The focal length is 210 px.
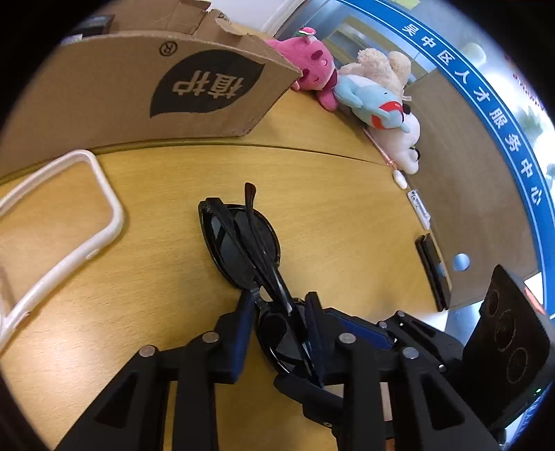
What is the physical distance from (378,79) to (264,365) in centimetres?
59.9

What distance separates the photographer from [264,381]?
0.117 metres

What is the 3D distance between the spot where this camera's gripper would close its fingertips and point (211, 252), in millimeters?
51

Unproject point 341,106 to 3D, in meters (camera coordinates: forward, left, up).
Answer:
(0.448, -0.158, 0.339)

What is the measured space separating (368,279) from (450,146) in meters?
0.534

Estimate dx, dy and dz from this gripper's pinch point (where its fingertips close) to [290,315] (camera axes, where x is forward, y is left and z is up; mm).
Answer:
(-22, -6, -5)

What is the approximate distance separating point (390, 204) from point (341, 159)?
0.135 metres

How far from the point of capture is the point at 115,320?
84 mm

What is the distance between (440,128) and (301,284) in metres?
0.628

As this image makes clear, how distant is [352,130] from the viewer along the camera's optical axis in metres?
0.427

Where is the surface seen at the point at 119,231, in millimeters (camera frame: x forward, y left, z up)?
(100, 95, 5)

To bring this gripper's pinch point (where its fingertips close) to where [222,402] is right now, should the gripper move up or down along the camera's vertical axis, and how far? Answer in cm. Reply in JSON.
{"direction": "down", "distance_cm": 6.2}

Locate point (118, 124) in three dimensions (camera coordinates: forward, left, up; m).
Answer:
(0.097, 0.108, 0.078)

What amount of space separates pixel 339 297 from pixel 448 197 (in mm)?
550

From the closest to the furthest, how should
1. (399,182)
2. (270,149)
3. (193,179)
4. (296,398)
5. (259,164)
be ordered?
(296,398), (193,179), (259,164), (270,149), (399,182)

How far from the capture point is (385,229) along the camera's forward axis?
11.82 inches

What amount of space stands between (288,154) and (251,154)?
0.172 ft

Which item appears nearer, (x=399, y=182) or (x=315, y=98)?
(x=315, y=98)

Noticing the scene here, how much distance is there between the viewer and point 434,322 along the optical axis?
312mm

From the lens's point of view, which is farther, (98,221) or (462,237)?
(462,237)

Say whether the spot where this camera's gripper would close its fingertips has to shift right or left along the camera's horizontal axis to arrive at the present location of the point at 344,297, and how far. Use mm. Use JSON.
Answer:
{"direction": "right", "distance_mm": 62}

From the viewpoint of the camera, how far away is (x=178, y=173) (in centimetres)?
14.2

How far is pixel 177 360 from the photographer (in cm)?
6.7

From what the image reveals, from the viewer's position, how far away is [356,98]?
350 millimetres

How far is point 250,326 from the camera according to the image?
91mm

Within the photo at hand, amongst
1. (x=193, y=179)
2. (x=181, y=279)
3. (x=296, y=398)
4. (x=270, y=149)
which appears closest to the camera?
(x=296, y=398)

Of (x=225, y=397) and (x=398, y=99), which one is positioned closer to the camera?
(x=225, y=397)
